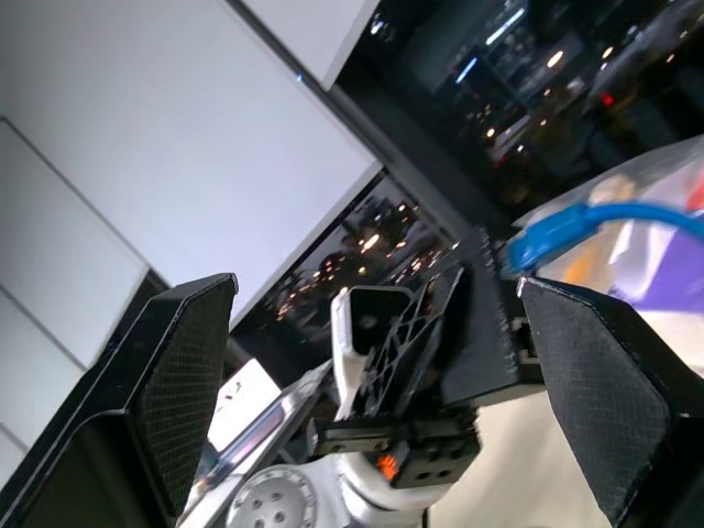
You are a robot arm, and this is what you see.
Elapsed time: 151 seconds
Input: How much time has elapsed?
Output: 151 seconds
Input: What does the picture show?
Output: A tilted view between two black gripper fingers shows a white and black robot arm, a table with a clear bag of colourful items, and dark windows with city lights outside.
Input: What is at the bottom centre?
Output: part of a white and black robot arm
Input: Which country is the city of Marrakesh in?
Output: Marrakesh is in Morocco.
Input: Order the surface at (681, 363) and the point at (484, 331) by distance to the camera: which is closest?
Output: I'd say the surface at (681, 363).
